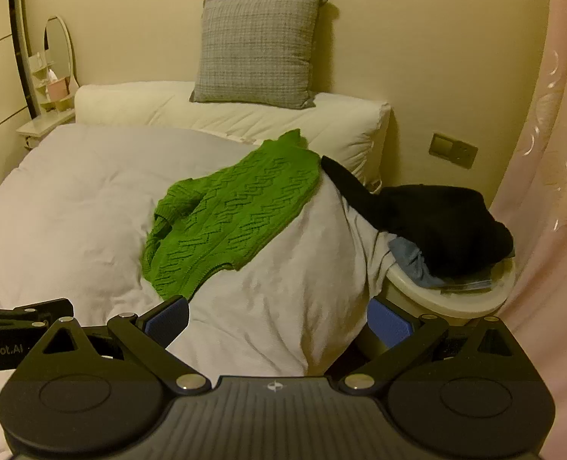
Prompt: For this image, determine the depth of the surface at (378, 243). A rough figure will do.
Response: 66 cm, roughly.

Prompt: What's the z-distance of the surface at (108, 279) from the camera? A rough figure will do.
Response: About 52 cm.

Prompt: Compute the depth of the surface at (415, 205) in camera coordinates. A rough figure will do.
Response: Roughly 58 cm from the viewpoint.

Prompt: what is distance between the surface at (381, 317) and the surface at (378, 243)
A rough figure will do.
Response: Looks like 58 cm.

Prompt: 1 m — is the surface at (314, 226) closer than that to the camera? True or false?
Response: True

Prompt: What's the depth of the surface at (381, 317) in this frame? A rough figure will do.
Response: Depth: 11 cm.

